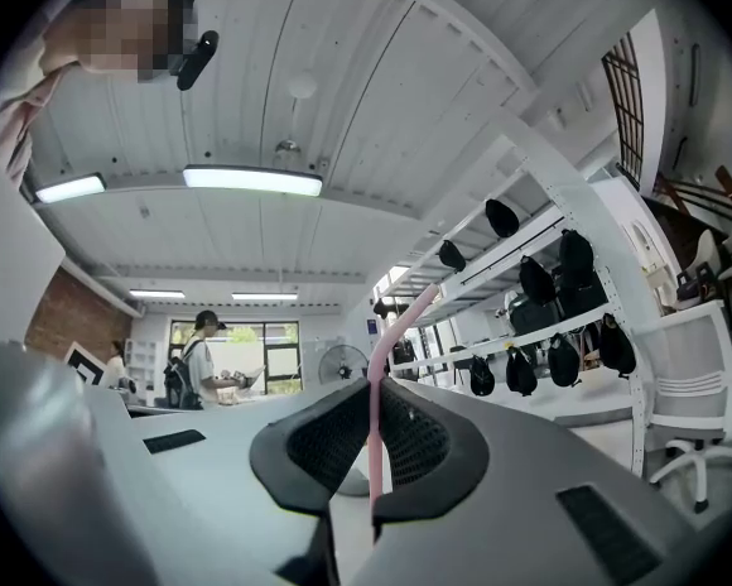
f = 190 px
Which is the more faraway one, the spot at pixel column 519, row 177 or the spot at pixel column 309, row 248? The spot at pixel column 309, row 248
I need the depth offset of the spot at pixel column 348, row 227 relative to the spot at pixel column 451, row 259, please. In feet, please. ~4.4 ft
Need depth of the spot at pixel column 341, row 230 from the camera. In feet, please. ~8.6 ft
